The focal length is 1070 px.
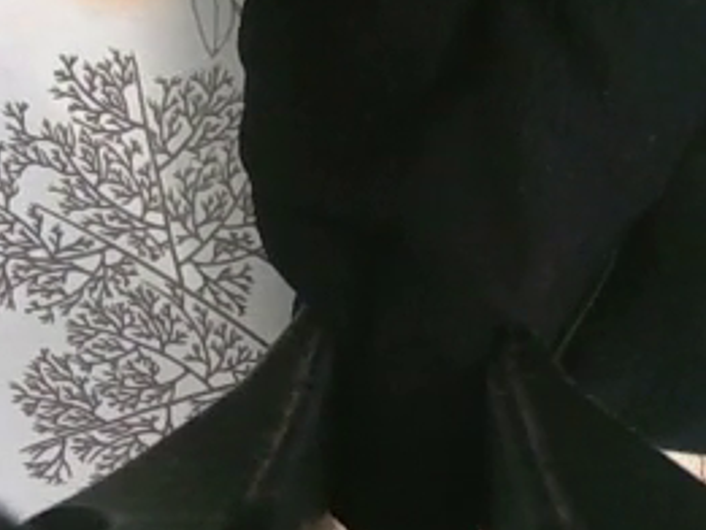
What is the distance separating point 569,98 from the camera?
0.125 m

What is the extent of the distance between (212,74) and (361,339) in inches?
2.33

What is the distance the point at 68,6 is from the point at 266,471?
0.099 metres

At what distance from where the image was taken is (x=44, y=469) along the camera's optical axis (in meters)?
0.183

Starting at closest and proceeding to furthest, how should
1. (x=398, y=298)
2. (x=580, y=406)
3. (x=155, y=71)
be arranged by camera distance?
(x=580, y=406)
(x=398, y=298)
(x=155, y=71)

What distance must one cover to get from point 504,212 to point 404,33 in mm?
24

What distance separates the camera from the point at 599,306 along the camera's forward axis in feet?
0.486

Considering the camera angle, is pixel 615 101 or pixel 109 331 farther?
pixel 109 331

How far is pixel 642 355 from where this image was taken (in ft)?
0.505

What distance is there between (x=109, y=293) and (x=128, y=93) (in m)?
0.033

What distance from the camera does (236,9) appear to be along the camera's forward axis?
0.161 metres

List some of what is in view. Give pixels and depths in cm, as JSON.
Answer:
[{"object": "underwear", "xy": [688, 98], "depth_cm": 13.1}]

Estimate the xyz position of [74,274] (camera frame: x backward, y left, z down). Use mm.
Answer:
(-173, 44, 1)

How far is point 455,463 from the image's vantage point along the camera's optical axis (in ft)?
0.407

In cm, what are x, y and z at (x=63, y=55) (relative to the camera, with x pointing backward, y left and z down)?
(-16.4, 4.4, -3.2)

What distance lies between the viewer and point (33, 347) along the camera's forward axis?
0.177 meters

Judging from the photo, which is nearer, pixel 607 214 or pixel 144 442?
pixel 607 214

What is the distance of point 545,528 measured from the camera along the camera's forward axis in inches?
2.97
